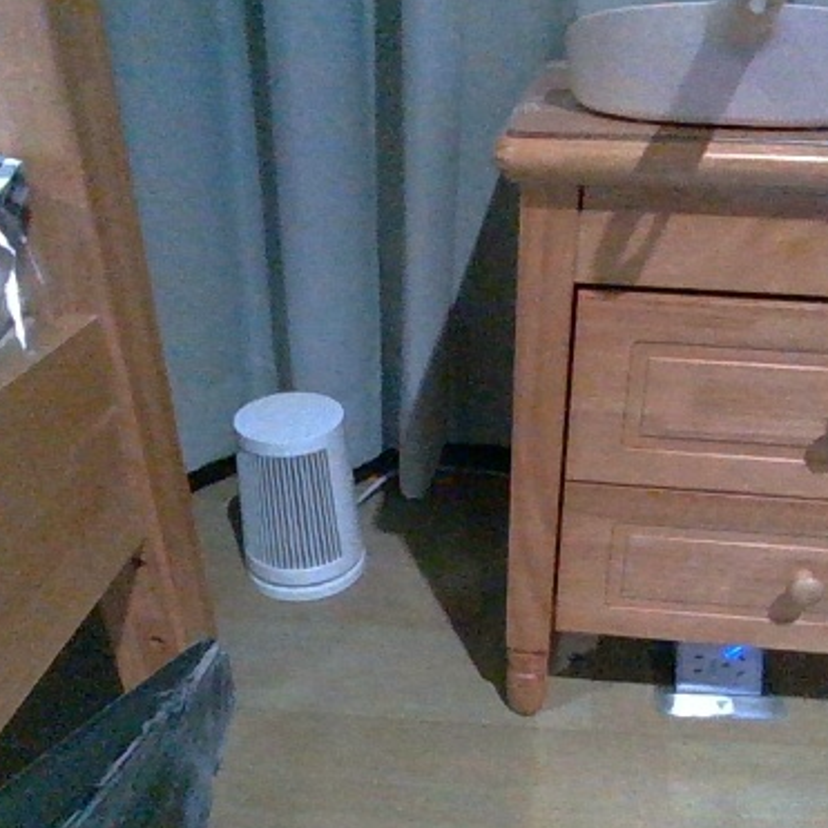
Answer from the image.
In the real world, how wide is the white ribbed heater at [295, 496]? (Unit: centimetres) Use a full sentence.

The width across the white ribbed heater at [295, 496] works out to 11.7 cm.

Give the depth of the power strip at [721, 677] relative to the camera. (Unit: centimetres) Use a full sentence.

From where the picture was taken, the power strip at [721, 677] is about 81.5 cm away.

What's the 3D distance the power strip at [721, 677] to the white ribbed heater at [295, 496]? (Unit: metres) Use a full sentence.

In the real scene, the power strip at [721, 677] and the white ribbed heater at [295, 496] are separated by 0.443 m, point to point.

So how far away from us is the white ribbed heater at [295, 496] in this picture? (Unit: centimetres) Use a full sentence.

The z-distance from the camera to the white ribbed heater at [295, 496] is 88.3 cm.

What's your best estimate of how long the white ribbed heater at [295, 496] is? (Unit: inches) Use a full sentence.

The actual length of the white ribbed heater at [295, 496] is close to 8.5 in.

